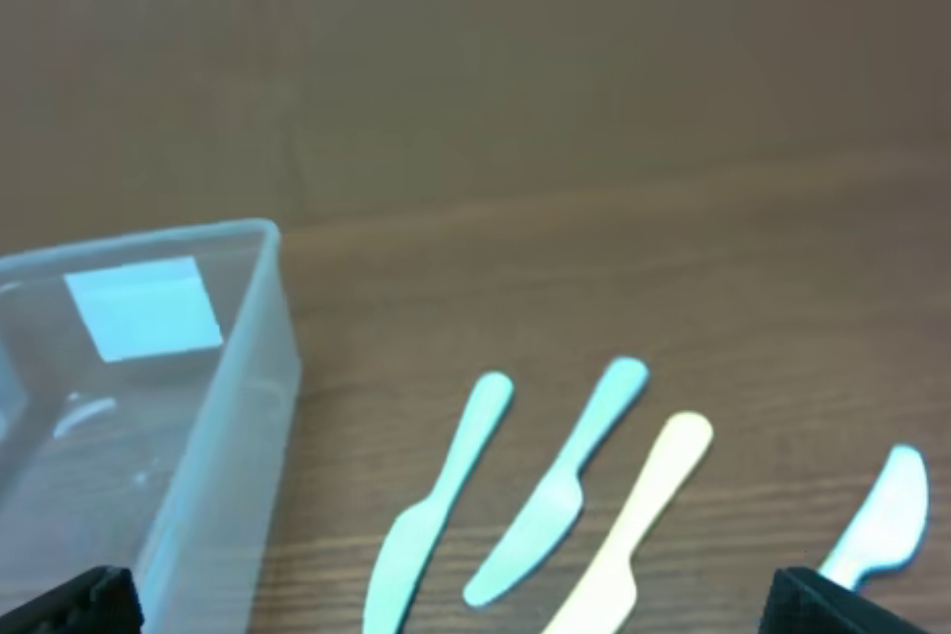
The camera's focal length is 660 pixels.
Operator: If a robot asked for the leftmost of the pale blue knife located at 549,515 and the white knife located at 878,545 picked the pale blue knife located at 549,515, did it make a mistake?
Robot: No
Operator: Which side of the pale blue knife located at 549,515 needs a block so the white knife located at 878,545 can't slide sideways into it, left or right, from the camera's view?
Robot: Right
